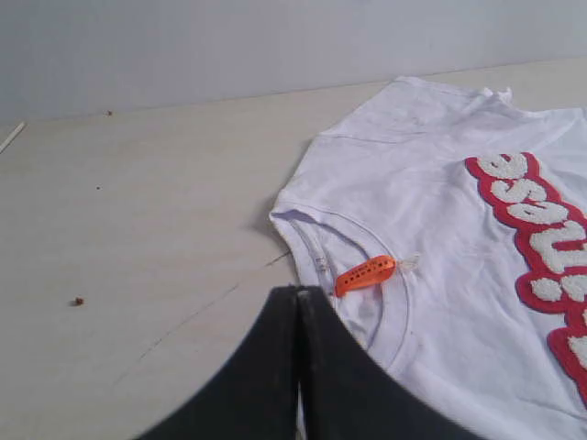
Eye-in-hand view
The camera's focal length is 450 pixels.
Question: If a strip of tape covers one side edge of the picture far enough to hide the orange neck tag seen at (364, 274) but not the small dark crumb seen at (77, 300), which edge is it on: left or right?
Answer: Right.

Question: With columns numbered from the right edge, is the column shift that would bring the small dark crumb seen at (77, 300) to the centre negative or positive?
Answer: Negative.

